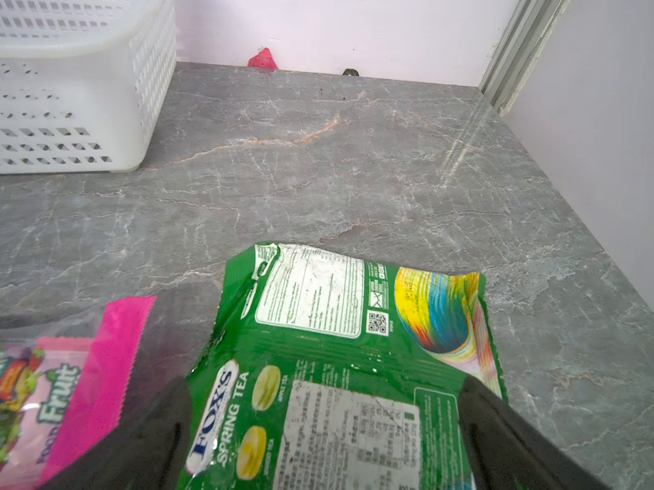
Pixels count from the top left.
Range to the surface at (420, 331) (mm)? 149 millimeters
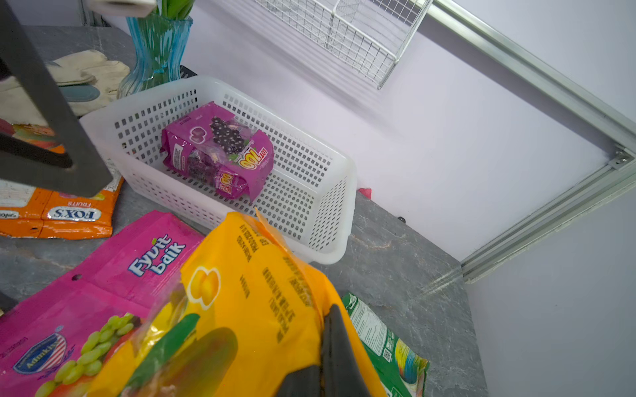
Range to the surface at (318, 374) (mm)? 65 millimeters
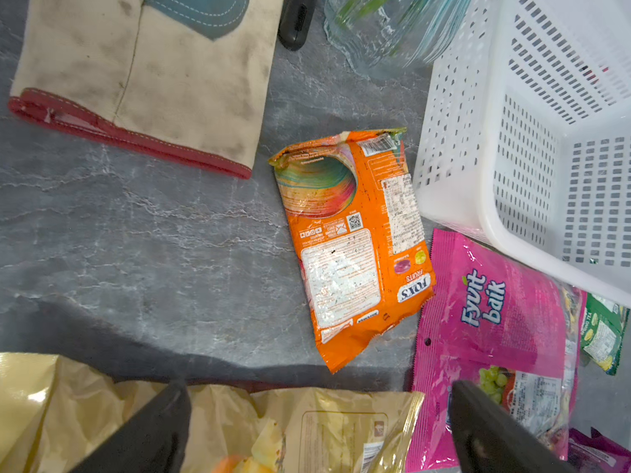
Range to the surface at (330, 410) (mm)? 216 millimeters
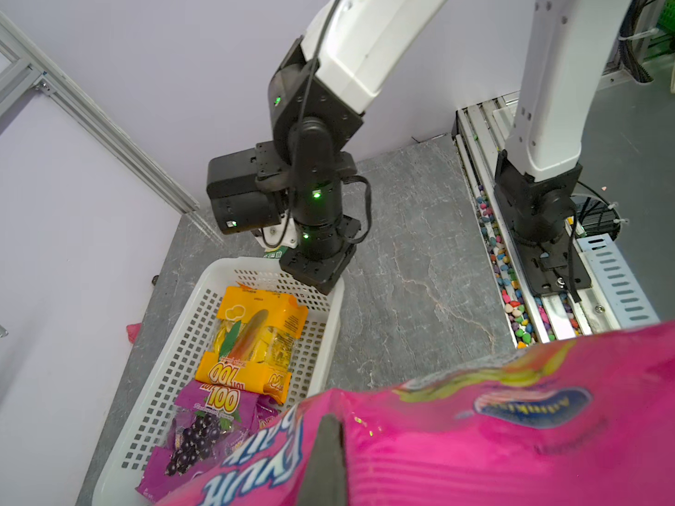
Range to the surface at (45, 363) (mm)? 526 millimeters
